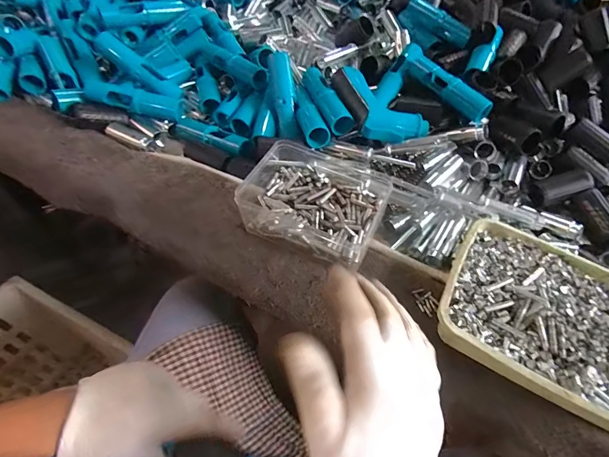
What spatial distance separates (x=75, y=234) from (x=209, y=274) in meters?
0.853

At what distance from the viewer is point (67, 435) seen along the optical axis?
0.274 meters

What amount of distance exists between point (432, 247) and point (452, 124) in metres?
0.214

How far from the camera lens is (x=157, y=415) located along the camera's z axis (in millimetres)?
295

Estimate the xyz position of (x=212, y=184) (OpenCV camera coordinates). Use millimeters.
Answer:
(-111, -53, 440)

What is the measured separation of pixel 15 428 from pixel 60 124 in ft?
1.268

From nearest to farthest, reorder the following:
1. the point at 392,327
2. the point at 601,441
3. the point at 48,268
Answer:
1. the point at 392,327
2. the point at 601,441
3. the point at 48,268

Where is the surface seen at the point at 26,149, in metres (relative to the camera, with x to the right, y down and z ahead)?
(-0.350, -0.099, 0.479)

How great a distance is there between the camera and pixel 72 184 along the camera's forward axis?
1.456 feet

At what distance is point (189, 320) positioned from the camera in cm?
55.6

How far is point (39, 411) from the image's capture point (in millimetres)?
296

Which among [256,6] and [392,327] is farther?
[256,6]

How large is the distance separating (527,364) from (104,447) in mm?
339

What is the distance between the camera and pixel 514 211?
0.398 metres

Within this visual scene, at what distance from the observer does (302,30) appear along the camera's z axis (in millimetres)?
670

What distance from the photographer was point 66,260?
3.422 ft

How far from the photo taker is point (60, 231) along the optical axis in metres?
1.065

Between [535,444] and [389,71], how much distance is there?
0.470 metres

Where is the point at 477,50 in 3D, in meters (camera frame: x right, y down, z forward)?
(0.245, -0.250, 0.482)

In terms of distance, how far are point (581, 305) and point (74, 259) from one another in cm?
116.7

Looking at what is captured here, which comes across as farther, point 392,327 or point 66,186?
point 66,186

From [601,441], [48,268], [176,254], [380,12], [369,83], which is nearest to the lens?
[601,441]

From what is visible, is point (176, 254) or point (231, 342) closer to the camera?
point (176, 254)
